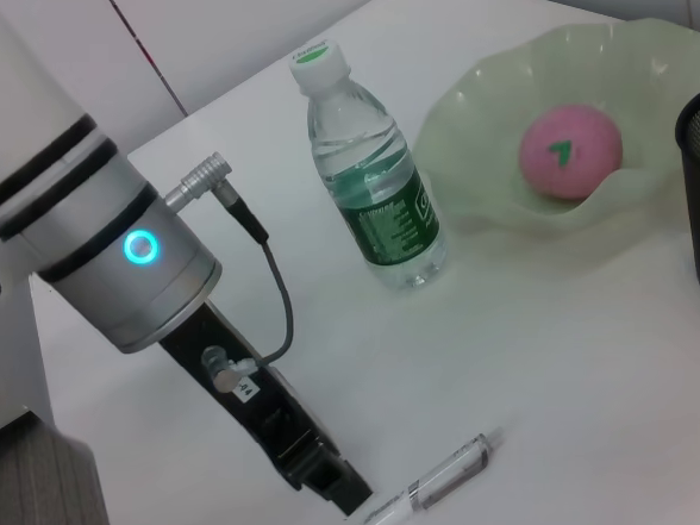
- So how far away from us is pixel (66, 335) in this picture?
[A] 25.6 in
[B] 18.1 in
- A
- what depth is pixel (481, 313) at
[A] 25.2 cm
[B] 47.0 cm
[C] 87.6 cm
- B
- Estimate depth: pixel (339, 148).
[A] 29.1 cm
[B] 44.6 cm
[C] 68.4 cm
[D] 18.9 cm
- B
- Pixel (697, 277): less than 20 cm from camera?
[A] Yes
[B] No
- B
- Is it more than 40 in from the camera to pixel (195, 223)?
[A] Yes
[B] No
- B
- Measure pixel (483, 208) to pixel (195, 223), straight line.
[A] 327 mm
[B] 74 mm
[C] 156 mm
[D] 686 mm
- A
